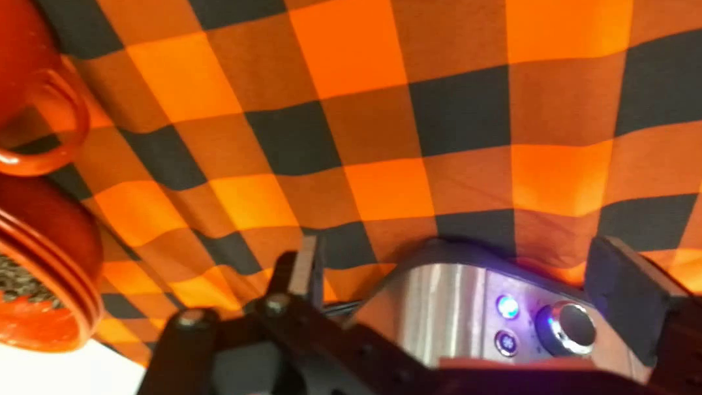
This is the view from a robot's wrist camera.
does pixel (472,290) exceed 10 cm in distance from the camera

Yes

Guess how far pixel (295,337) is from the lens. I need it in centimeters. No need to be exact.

10 cm

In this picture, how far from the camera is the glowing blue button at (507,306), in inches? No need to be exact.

9 in

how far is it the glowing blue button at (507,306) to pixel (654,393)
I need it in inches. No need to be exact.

6 in

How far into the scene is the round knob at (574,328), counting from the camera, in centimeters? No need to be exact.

22 cm

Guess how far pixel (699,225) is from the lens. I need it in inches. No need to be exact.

9 in

